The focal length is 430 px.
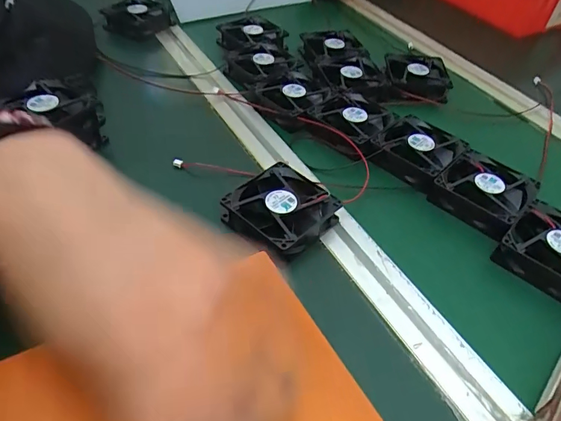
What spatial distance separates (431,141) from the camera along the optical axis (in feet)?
1.510

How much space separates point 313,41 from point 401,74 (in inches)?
5.95

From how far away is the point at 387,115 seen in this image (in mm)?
493

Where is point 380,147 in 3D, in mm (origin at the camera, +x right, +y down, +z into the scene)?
(105, -67, 454)

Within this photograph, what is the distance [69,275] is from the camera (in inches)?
6.84

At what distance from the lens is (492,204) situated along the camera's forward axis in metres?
0.408

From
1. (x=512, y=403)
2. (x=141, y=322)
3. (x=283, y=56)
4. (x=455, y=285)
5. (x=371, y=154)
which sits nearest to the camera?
(x=141, y=322)

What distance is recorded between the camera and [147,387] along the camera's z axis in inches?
6.80

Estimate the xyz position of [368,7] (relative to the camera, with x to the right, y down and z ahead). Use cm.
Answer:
(14.8, -34.3, 72.5)

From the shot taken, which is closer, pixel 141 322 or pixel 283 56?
pixel 141 322

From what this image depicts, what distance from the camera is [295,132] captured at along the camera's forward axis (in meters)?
0.498

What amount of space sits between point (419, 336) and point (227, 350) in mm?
200

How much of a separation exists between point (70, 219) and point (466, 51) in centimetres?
83.1

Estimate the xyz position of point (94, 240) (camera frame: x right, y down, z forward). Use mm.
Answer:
(-78, 13, 180)

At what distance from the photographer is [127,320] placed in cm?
17.6

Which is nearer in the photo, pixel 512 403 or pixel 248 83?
pixel 512 403

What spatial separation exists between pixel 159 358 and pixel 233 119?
377mm

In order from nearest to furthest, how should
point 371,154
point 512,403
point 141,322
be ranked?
point 141,322 < point 512,403 < point 371,154

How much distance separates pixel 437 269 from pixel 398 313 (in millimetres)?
95

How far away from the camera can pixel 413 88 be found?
551 mm

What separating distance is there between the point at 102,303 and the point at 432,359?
0.243 m

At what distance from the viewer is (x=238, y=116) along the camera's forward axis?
1.656ft

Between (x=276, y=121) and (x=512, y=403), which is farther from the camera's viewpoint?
(x=276, y=121)
